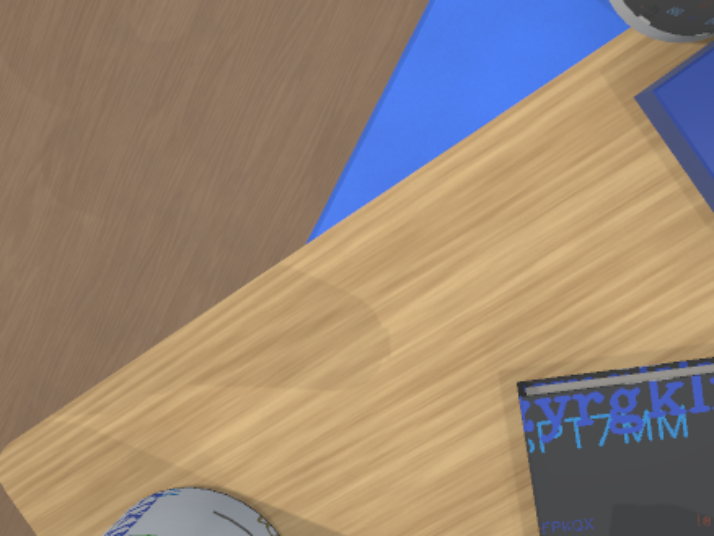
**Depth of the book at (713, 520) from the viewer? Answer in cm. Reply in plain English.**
The distance between the camera and the book at (713, 520) comes out to 23.7 cm.

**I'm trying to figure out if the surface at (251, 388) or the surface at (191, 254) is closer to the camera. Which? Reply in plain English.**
For the surface at (251, 388) versus the surface at (191, 254), closer to the camera is the surface at (251, 388).

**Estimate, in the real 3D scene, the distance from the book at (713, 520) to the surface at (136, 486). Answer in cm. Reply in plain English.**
The vector from the book at (713, 520) to the surface at (136, 486) has a length of 19.3 cm.

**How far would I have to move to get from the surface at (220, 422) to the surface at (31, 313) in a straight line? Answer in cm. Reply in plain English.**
The direct distance between the surface at (220, 422) and the surface at (31, 313) works out to 89.0 cm.

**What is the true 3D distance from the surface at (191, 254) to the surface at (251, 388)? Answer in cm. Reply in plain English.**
A string stretched from the surface at (191, 254) to the surface at (251, 388) would measure 77.8 cm.

